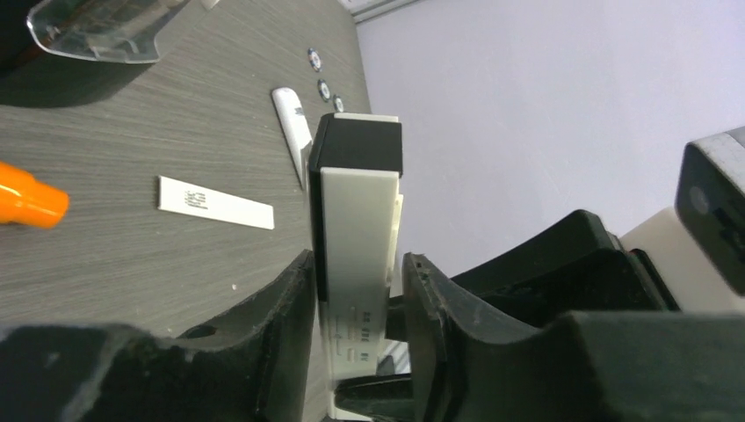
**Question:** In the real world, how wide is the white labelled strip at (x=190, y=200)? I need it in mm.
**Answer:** roughly 28 millimetres

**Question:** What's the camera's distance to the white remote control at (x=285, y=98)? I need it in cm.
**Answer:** roughly 50.1 centimetres

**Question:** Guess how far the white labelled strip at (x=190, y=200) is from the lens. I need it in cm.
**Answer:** roughly 33.9 centimetres

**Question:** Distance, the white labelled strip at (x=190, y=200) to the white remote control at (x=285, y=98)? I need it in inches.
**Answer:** roughly 8.6 inches

